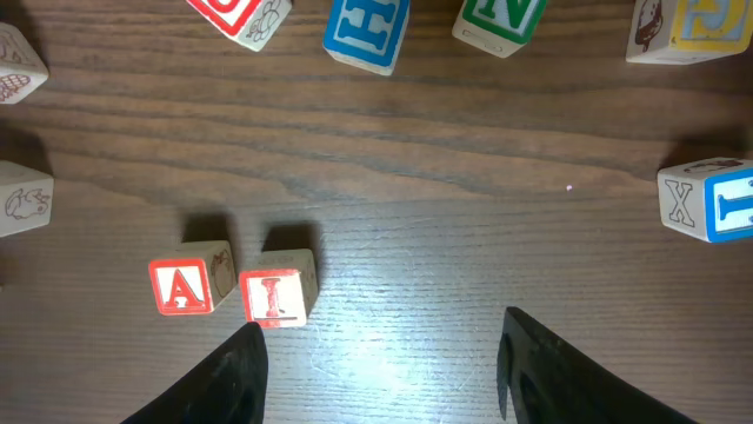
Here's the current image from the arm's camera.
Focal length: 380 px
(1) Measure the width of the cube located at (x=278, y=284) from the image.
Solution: 3.8 centimetres
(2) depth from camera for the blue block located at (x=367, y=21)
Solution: 15.5 centimetres
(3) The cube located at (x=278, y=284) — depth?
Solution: 18.3 centimetres
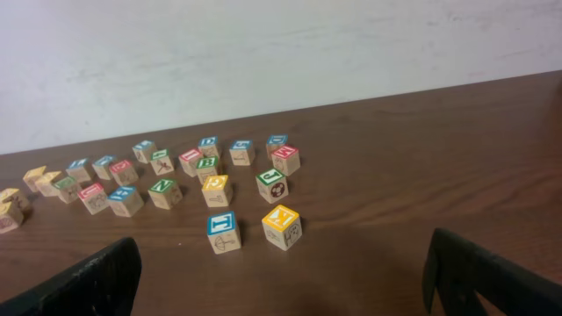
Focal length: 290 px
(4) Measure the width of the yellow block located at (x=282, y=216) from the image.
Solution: 2.9 centimetres
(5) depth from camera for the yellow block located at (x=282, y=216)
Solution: 30.4 centimetres
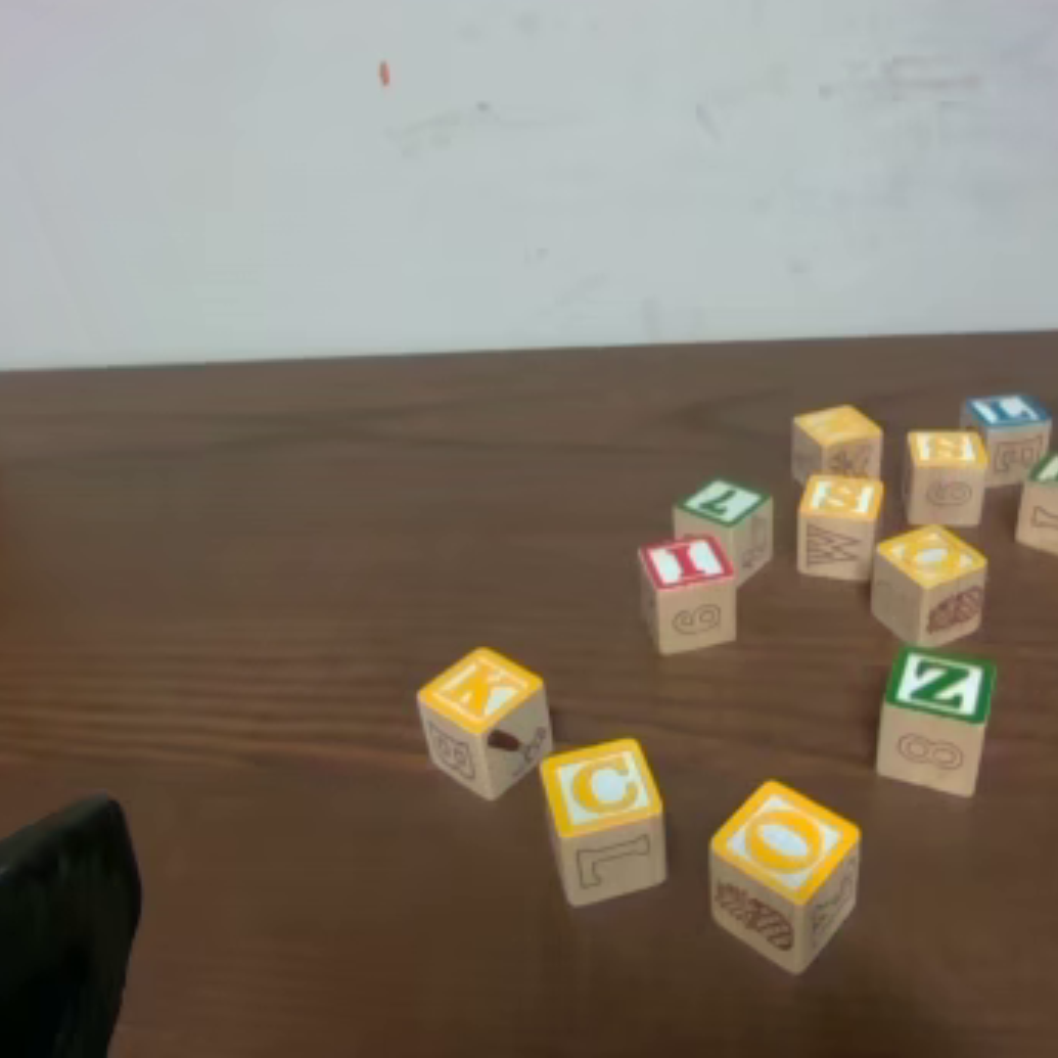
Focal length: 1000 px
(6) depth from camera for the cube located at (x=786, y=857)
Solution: 25.3 centimetres
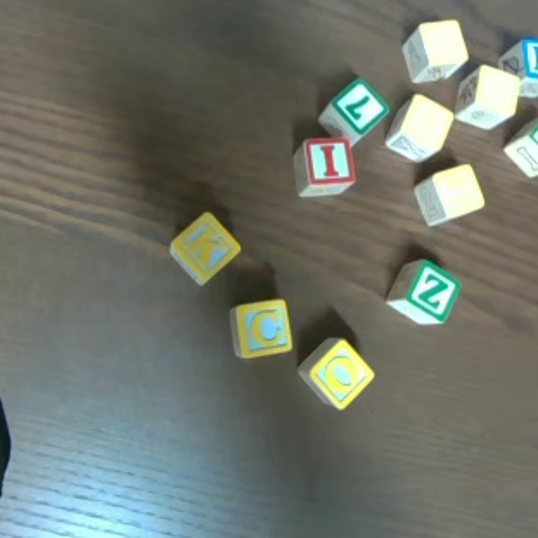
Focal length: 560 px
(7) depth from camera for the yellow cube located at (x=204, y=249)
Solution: 32.5 centimetres
